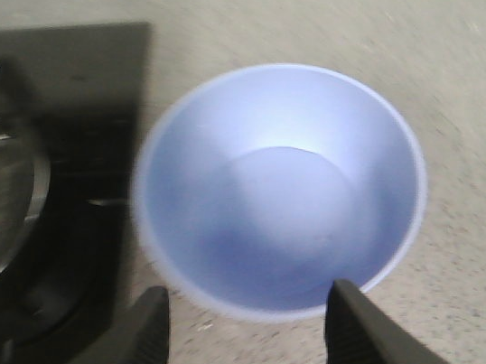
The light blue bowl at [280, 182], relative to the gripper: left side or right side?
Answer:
right
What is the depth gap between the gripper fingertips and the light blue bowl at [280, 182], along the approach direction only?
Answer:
7.2 in
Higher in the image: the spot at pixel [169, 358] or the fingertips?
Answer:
the fingertips
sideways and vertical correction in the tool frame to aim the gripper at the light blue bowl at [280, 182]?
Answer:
0.9 in to the right; 1.0 in down
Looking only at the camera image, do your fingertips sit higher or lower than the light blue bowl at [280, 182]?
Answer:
lower
